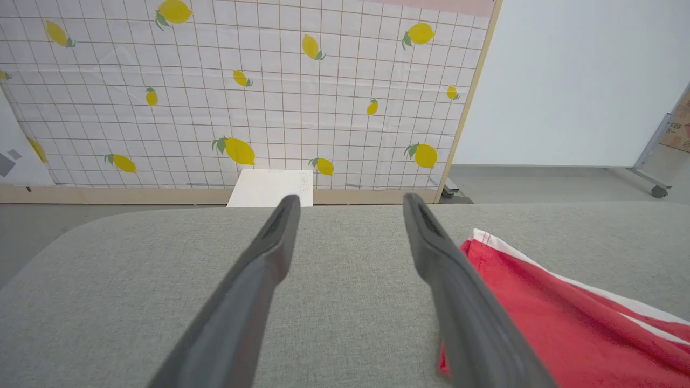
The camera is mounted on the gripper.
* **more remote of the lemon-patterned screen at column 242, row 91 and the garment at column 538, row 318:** The lemon-patterned screen.
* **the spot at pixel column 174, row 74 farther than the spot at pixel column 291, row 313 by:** 394 millimeters.
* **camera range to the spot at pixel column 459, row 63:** 666 millimeters.
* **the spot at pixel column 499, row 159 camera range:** 1026 millimeters.
